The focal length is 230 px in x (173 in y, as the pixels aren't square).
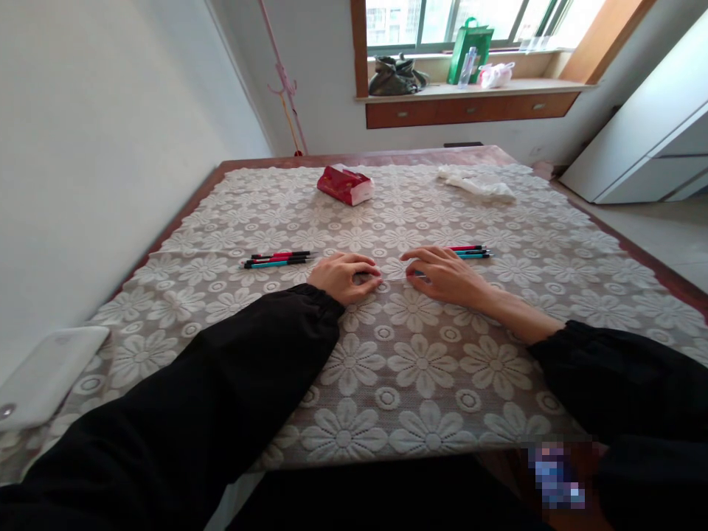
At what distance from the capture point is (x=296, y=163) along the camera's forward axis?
0.777 m

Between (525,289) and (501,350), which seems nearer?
(501,350)

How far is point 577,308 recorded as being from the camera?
0.334 meters

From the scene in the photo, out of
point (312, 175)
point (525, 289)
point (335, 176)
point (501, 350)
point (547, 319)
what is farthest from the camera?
point (312, 175)

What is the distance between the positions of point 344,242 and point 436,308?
24.8 cm

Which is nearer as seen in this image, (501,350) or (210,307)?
(501,350)

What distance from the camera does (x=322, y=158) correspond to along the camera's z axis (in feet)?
2.625

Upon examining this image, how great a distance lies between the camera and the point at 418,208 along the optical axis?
53.7cm

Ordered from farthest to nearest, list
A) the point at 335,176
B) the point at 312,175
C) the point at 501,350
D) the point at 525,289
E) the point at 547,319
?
the point at 312,175, the point at 335,176, the point at 525,289, the point at 501,350, the point at 547,319

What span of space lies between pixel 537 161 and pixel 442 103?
1.009 m

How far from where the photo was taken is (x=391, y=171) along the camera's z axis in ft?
2.240

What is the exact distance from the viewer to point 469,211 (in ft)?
1.691

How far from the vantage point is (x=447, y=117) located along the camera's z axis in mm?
1495

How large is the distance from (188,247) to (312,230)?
0.262m

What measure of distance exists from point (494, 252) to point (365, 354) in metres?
0.335

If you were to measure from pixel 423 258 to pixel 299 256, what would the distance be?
235 mm

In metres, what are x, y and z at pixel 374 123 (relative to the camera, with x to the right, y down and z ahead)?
(0.141, -1.256, 1.510)

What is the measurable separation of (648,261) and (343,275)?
555 millimetres

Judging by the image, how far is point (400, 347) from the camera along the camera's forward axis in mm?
318

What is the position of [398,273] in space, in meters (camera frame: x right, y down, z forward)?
(0.082, 0.018, 0.409)

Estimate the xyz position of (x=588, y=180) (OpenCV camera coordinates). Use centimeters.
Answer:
(164.1, -78.6, 149.2)

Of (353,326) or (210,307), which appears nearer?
(353,326)

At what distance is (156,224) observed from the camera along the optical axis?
53.1 cm
